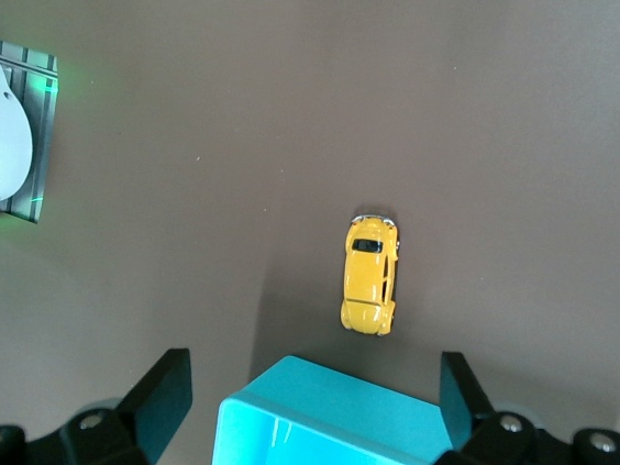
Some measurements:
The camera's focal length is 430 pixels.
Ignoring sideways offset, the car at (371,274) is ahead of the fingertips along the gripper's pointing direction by 19.6 centimeters.
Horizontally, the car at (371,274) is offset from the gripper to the right.
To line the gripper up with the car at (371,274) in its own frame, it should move 3.2 centimeters to the right and 2.1 centimeters down.
